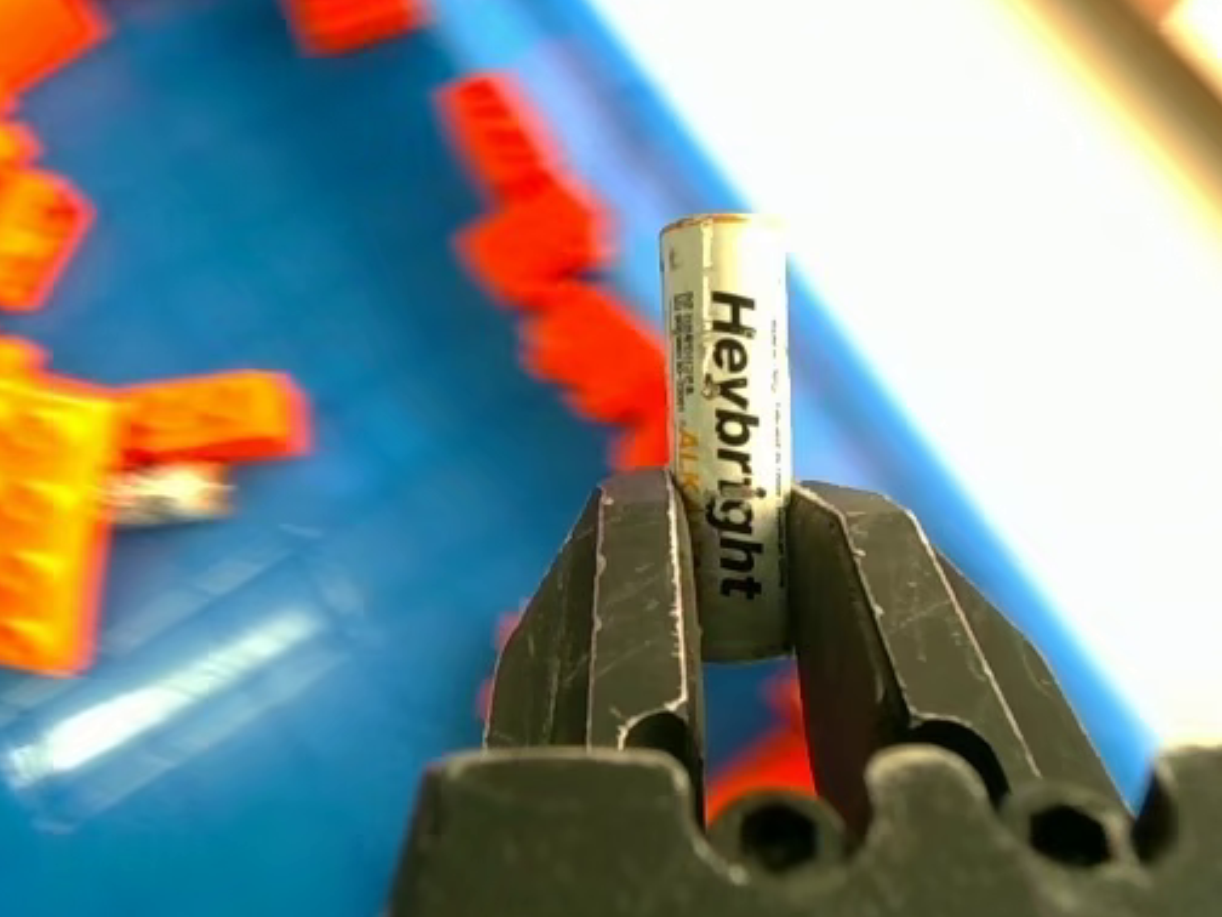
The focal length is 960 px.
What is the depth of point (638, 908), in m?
0.049
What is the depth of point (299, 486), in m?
0.216
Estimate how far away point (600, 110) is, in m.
0.208
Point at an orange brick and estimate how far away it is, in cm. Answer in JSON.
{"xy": [13, 544], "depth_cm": 19.1}
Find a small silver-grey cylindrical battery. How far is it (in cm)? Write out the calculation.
Position in the image: (718, 260)
Edges: (720, 214), (738, 660)
Apparent size = √((738 − 720)² + (660 − 214)²) = 446 px
Physical size ≈ 4.6 cm
Depth = focal length × physical size / apparent size = 960 × 4.6 / 446 = 9.9 cm
